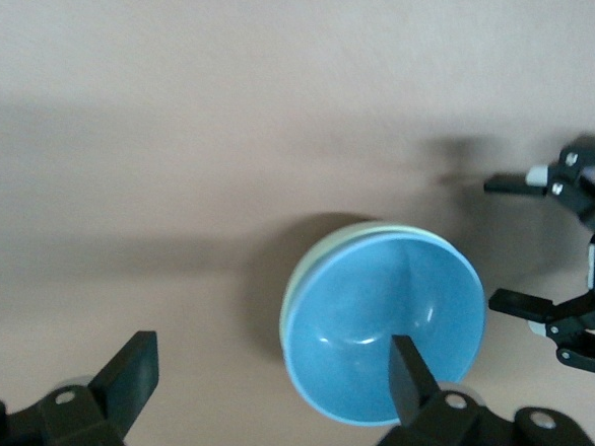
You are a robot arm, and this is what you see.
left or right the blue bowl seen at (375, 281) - Right.
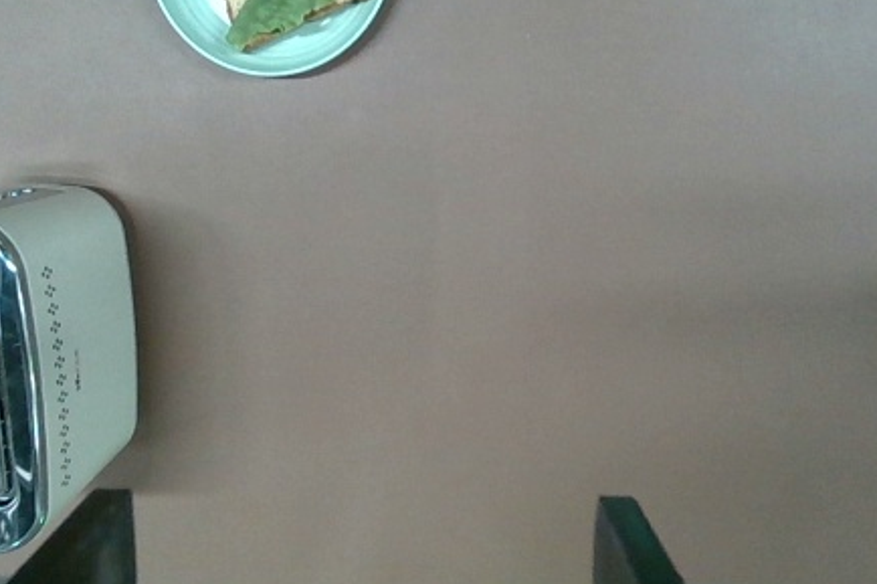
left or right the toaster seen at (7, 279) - Left.
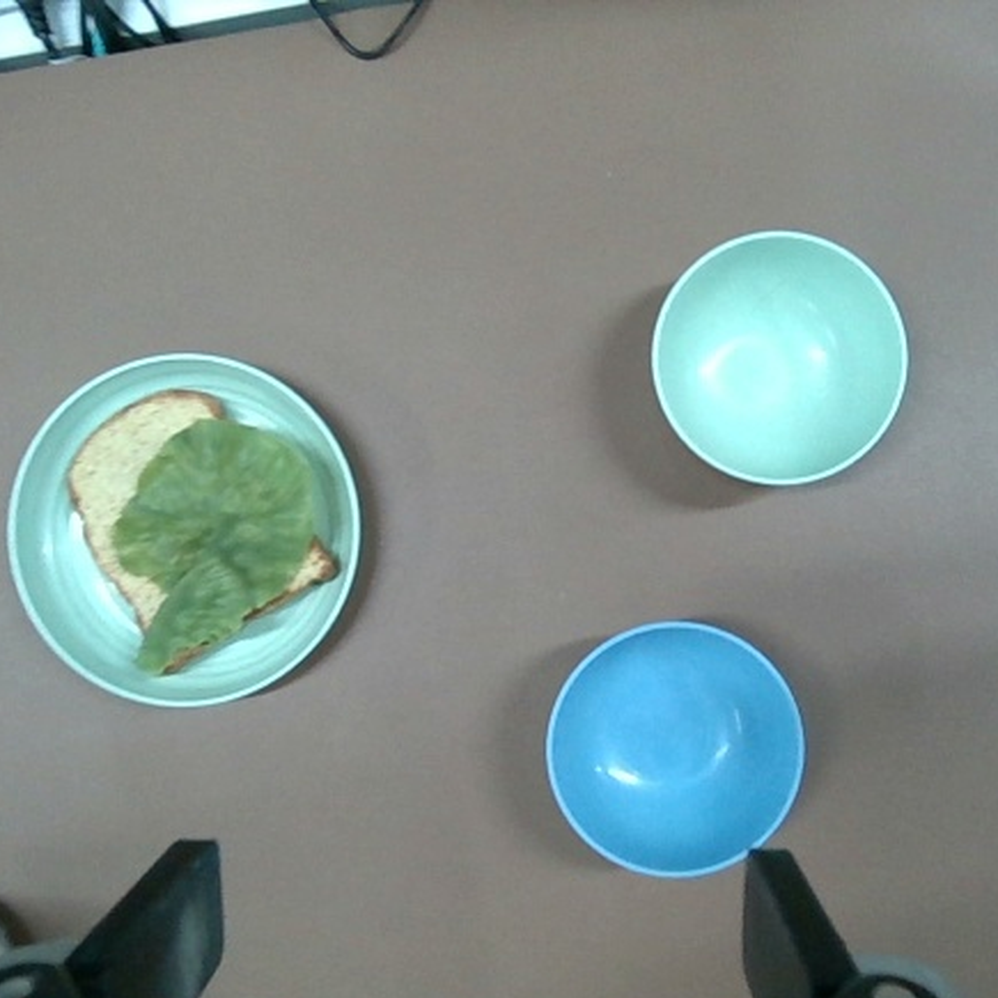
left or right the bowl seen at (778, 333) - Right.
